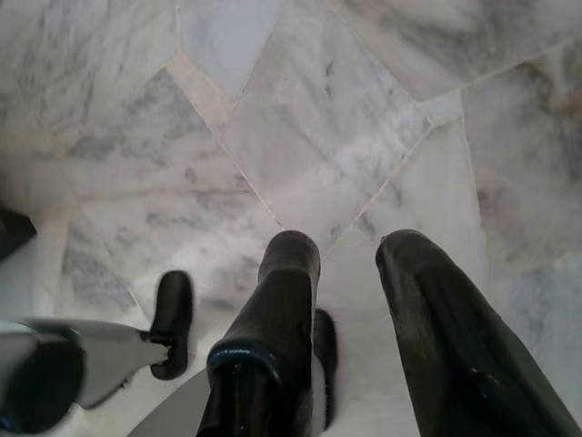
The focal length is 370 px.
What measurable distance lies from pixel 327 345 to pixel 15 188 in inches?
29.41

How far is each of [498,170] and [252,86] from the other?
0.453 meters

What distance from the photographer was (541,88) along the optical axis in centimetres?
58.8

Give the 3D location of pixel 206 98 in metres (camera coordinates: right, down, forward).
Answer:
(-0.157, -0.223, 0.705)

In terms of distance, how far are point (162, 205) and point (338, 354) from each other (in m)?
0.424

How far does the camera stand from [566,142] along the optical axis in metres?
0.576

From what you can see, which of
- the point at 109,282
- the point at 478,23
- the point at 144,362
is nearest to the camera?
the point at 144,362

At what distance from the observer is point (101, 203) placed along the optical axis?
74.1cm

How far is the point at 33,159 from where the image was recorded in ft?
2.636

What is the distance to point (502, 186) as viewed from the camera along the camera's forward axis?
58.9 cm

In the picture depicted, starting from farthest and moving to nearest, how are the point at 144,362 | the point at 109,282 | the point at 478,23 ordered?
the point at 109,282 → the point at 478,23 → the point at 144,362

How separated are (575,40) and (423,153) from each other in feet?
0.960

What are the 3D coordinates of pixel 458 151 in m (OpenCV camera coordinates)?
(0.281, -0.105, 0.605)

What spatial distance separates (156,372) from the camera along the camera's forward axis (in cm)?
63.8

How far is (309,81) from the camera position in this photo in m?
0.667

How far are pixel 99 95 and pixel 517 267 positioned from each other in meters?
0.849

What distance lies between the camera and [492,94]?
0.602m

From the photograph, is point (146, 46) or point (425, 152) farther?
point (146, 46)

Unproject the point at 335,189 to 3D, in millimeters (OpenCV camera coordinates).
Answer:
(81, -44, 643)

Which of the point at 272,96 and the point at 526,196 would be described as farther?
the point at 272,96

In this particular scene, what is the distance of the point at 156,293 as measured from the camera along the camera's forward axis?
0.677 metres

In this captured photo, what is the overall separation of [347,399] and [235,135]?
19.82 inches
